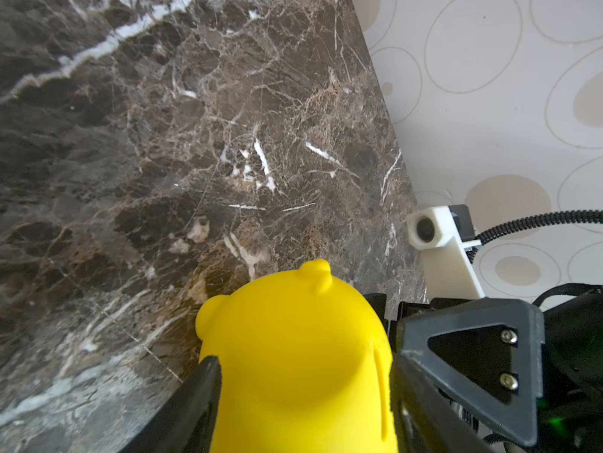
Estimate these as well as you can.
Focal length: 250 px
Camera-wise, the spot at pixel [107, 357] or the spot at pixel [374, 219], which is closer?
The spot at pixel [107, 357]
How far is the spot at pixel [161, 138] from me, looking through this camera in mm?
151 mm
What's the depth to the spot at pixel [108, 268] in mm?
129 mm
